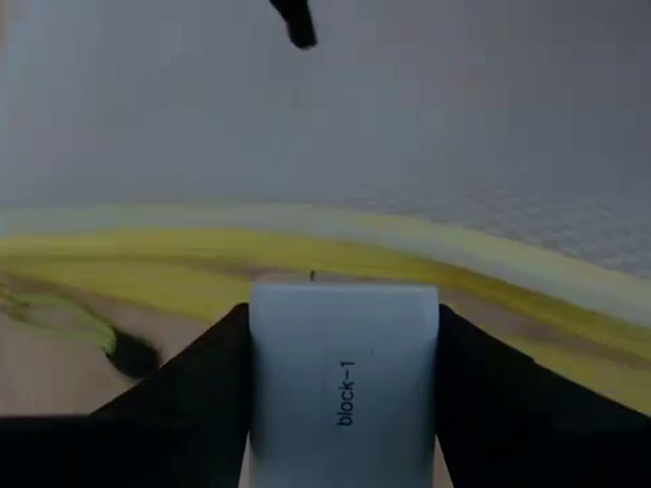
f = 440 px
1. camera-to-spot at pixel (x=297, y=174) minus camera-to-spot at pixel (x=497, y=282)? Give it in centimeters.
2.3 cm
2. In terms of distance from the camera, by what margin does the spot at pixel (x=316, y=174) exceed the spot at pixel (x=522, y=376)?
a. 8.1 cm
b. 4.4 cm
a
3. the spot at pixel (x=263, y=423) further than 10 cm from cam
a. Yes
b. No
b
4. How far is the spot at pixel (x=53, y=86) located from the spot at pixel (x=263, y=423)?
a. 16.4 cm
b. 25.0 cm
a
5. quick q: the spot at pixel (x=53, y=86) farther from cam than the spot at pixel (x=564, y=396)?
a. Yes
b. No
a
